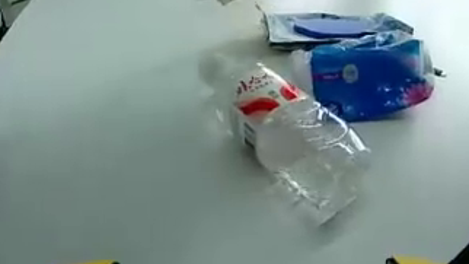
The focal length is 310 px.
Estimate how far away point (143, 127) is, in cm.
27.4
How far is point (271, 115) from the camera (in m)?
0.206
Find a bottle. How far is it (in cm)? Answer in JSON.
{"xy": [316, 156], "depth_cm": 19.5}
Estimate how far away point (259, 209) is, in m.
0.209
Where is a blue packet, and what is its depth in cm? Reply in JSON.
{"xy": [375, 76], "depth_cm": 29.0}
